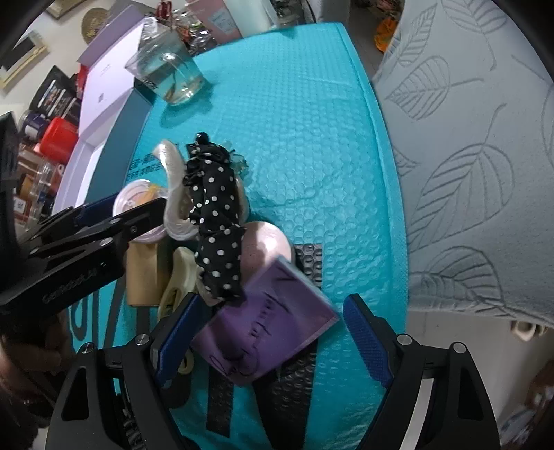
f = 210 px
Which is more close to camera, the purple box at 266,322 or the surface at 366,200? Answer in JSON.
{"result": "purple box at 266,322"}
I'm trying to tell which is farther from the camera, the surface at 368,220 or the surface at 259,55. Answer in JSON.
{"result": "surface at 259,55"}
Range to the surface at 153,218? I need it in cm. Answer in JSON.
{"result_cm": 12.8}
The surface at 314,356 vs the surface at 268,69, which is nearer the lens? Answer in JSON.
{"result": "surface at 314,356"}
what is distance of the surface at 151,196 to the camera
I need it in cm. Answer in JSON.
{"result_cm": 14.4}
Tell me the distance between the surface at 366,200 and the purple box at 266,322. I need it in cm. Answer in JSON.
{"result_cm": 10.6}
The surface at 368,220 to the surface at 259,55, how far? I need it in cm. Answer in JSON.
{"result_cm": 27.7}
